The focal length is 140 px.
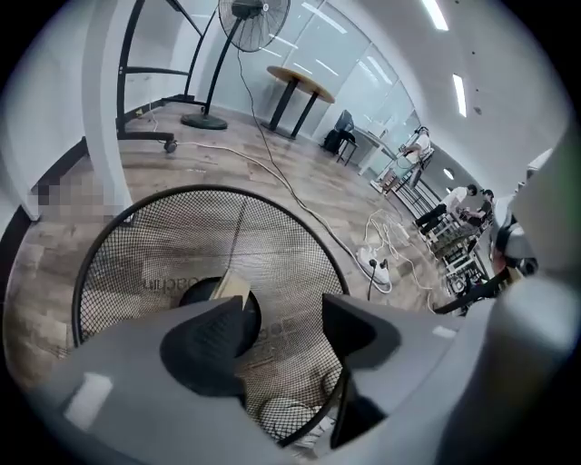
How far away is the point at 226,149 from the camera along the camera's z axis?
0.74 meters

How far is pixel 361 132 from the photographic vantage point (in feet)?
7.24

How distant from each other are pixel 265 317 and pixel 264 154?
3.239 ft

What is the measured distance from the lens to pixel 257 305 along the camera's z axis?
308 mm

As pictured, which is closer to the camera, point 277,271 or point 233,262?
point 233,262

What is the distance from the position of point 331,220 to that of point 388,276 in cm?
44.5

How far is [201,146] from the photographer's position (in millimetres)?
647

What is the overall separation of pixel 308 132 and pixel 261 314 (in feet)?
10.05

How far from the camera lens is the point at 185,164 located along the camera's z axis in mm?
502

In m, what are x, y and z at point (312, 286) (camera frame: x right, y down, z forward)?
(0.086, 0.187, 0.431)

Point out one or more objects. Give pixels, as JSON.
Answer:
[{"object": "container", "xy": [229, 290]}, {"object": "bin", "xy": [127, 263]}]

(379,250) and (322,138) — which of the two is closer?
(379,250)

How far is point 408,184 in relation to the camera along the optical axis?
350.0 cm

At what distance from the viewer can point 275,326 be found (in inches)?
12.23

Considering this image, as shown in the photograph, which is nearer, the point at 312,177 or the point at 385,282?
the point at 385,282

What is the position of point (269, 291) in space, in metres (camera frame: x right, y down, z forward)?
(-0.049, 0.172, 0.360)

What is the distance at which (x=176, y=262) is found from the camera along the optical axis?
0.29m

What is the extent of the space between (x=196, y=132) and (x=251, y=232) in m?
0.93
